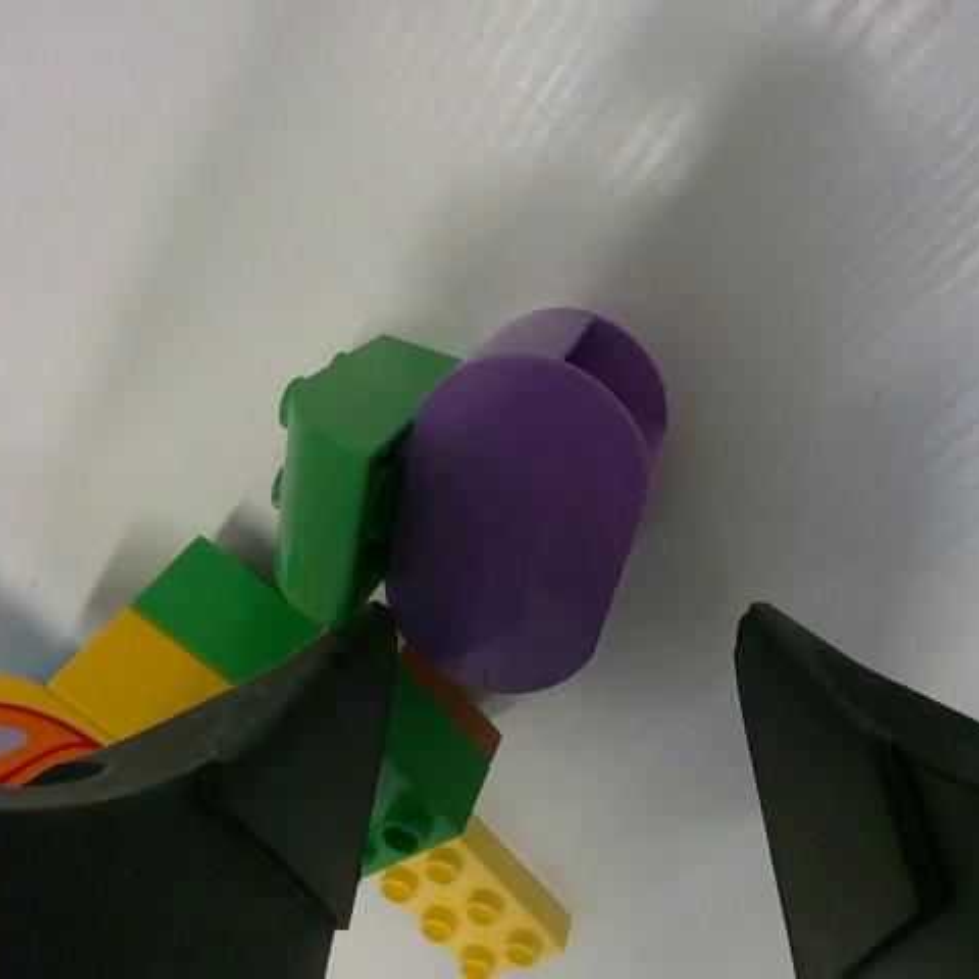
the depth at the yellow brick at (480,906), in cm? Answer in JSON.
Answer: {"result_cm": 19.3}
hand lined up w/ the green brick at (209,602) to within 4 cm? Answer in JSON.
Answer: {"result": false}
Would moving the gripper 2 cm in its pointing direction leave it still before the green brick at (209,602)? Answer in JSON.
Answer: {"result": false}
